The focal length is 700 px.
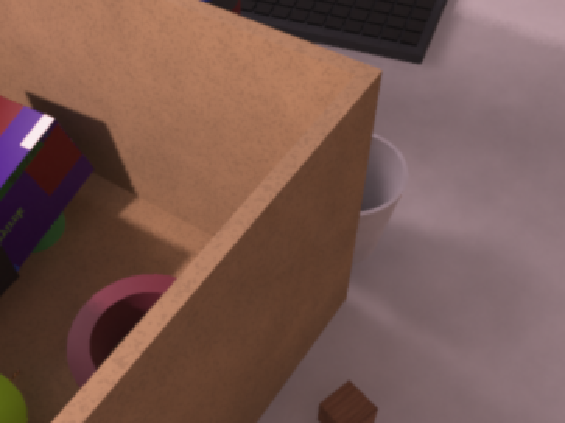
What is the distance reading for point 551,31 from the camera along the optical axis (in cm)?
74.6

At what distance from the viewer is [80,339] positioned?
0.463 metres

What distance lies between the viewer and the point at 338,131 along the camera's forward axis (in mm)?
358

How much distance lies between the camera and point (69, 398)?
48.6 cm

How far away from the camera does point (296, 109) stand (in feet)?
1.366

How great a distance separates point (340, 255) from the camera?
471 mm

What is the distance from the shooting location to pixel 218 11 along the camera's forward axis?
0.408 meters

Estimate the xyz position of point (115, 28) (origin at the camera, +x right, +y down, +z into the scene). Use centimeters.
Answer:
(-10.9, -11.8, 46.0)

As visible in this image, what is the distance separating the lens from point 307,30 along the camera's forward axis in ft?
2.398
